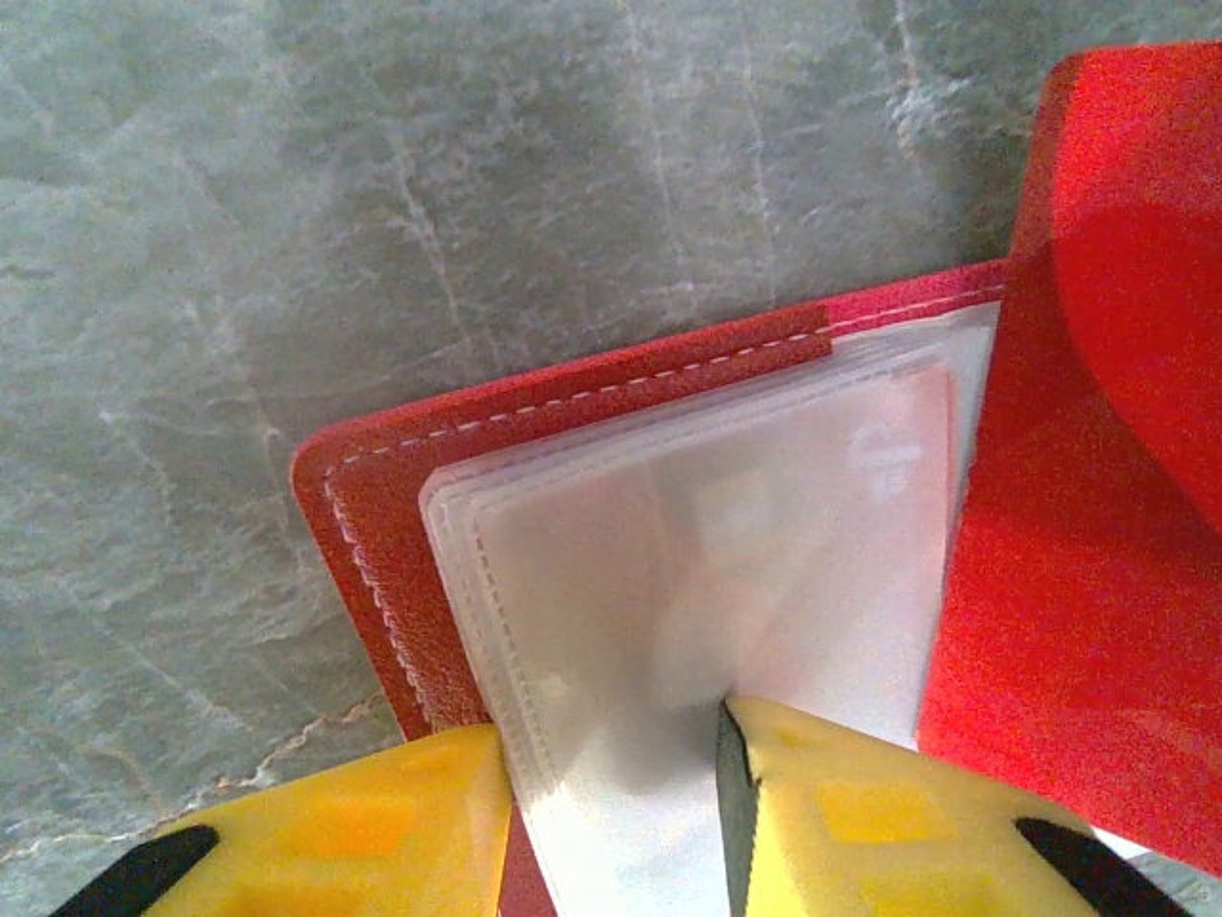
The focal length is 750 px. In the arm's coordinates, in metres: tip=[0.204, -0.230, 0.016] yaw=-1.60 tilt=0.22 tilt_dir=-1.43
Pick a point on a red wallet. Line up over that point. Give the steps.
Red wallet: pixel (384, 518)
Spot straight below the gripper: (611, 738)
Gap right in the image: about -0.023 m
Gap up in the image: about 0.033 m
Image right, in the arm's axes = (cos(yaw), sin(yaw)) = (cos(-1.60), sin(-1.60)) = (-0.029, -1.000)
Image up, in the arm's axes = (-sin(yaw), cos(yaw)) = (1.000, -0.029)
Move = gap right * image right + gap up * image up = -0.023 * (-0.029, -1.000) + 0.033 * (1.000, -0.029) = (0.034, 0.022) m
New position = tip + move = (0.204, -0.230) + (0.034, 0.022) = (0.238, -0.208) m
Distance to move = sqrt(0.034^2 + 0.022^2) = 0.040 m
Lined up to begin with (within 0.02 m)? 0.040 >= 0.02, so no
